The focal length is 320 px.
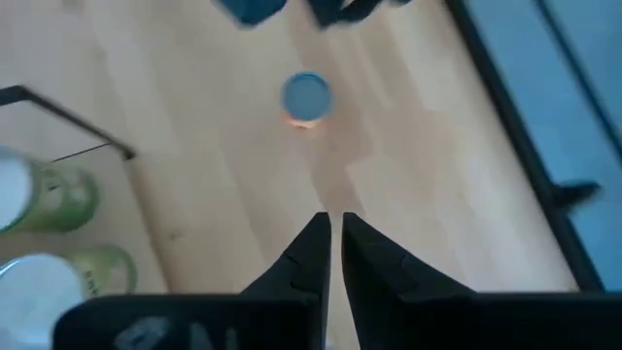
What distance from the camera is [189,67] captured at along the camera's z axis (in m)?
0.410

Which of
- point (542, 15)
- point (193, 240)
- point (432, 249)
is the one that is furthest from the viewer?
point (542, 15)

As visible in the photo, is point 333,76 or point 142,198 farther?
point 333,76

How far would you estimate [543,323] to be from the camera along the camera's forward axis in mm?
35

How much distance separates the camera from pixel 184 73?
16.08 inches

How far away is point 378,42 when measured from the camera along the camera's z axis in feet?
1.477

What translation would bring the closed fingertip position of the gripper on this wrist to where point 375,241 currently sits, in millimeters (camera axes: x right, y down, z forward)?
(7, 0, -25)

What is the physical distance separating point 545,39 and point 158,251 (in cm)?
182.3

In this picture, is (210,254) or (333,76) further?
(333,76)

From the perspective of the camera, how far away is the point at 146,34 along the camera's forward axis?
0.410m

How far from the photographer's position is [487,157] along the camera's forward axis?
1.452 feet

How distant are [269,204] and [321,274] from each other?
337 mm

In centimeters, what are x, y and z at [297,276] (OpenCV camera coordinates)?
(-0.3, 2.1, 6.3)

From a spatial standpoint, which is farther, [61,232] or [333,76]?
[333,76]

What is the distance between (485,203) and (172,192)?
0.411 metres

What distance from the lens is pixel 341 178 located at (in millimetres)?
412

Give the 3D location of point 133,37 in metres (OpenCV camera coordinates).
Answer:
(-0.230, -0.176, 0.407)

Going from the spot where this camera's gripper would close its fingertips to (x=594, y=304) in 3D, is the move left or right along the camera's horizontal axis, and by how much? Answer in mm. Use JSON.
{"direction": "right", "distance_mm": 20}

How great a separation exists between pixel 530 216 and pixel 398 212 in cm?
19.2

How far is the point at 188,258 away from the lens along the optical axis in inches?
14.70

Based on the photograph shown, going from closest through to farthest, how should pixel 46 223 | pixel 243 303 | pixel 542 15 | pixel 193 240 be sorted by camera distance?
pixel 243 303, pixel 46 223, pixel 193 240, pixel 542 15

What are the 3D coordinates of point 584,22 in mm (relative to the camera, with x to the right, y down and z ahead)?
(1308, -719, 1499)

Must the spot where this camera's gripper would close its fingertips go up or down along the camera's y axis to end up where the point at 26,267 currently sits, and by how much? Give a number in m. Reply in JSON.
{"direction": "down", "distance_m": 0.050}

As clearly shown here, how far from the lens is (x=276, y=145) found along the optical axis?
408 mm

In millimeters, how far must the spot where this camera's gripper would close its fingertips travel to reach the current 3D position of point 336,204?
298

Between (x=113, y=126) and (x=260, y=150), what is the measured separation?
0.183m

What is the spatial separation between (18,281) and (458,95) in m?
0.515
